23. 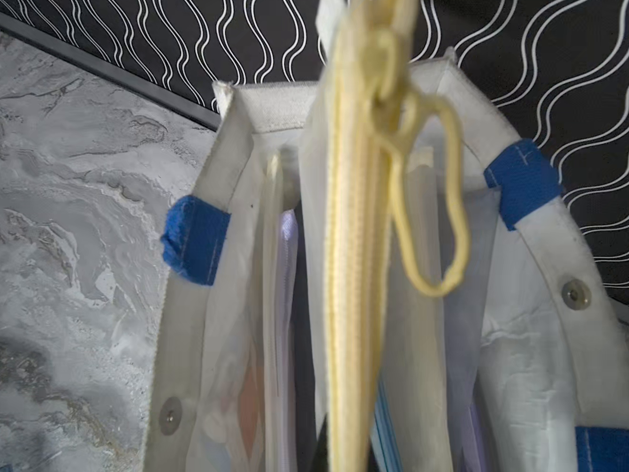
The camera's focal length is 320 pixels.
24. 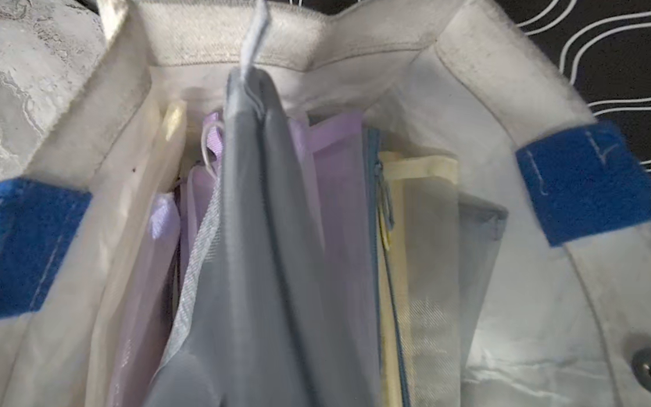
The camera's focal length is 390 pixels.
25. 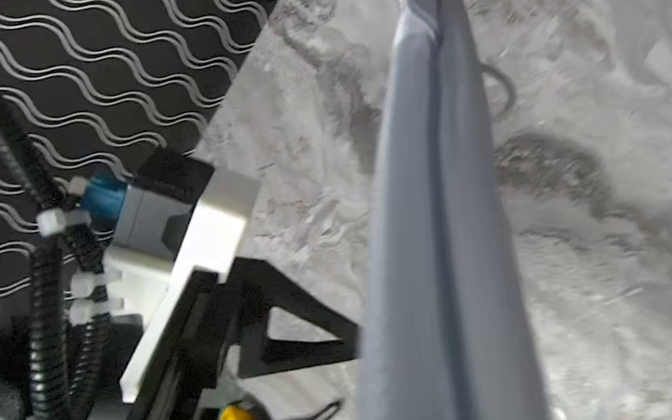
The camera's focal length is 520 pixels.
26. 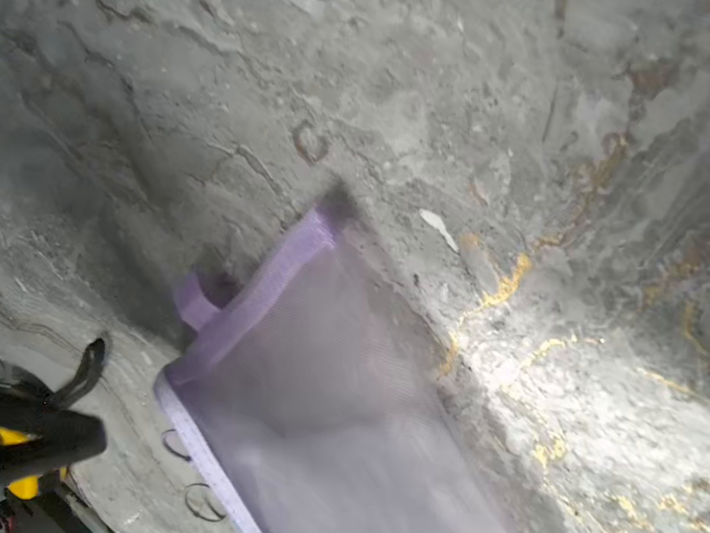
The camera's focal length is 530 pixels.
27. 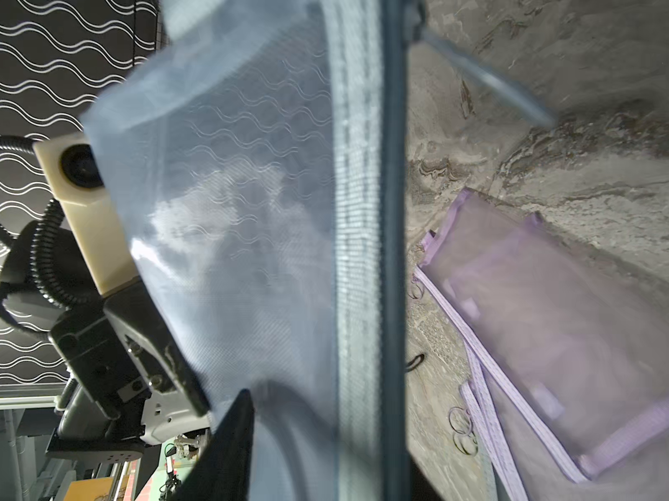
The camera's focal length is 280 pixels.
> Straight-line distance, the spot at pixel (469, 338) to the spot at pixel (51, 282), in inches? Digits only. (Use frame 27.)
14.4
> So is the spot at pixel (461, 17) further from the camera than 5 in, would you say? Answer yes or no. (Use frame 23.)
yes
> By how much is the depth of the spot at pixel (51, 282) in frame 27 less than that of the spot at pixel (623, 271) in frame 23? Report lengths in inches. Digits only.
7.1
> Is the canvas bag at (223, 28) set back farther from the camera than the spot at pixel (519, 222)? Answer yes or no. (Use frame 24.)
no
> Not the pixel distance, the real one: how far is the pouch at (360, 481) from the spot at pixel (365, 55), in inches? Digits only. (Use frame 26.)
5.2
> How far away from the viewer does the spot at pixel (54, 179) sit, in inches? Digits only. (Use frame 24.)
3.9
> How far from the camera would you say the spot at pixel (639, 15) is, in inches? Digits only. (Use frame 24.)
9.0
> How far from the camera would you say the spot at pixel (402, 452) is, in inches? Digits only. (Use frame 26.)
6.8
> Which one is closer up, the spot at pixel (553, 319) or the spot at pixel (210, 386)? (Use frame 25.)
spot at pixel (210, 386)
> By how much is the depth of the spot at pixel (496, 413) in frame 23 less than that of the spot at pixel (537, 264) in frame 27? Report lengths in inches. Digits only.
2.9
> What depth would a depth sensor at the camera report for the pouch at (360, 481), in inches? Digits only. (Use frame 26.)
7.3
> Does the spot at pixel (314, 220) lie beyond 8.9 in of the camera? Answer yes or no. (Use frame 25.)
yes
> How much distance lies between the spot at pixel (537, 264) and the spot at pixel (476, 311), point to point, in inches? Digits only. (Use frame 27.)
2.9
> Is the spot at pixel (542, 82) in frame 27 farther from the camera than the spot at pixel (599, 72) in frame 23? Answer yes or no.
yes
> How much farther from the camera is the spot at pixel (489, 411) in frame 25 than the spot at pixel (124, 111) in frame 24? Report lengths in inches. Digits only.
0.9
